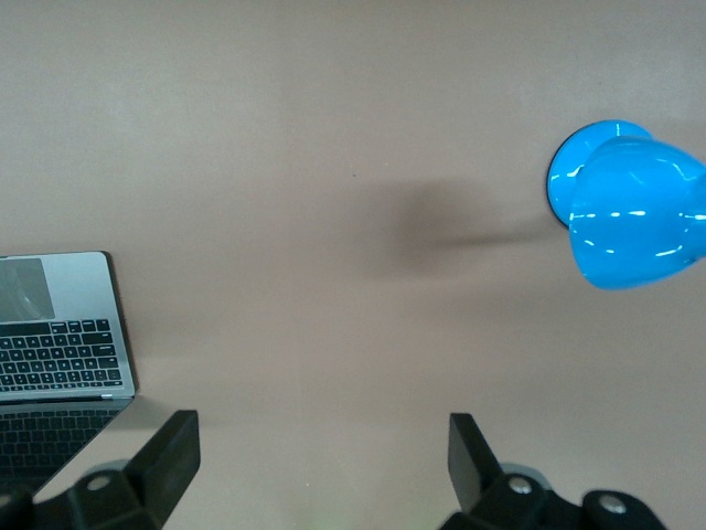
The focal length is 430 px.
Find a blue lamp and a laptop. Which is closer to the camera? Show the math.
Blue lamp: at (626, 192), depth: about 30.0 cm
Laptop: at (67, 378), depth: about 59.0 cm
Compare the depths: 30.0 < 59.0
Closer to the camera: blue lamp
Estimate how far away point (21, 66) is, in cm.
50.0
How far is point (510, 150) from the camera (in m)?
0.527
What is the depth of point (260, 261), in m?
0.559
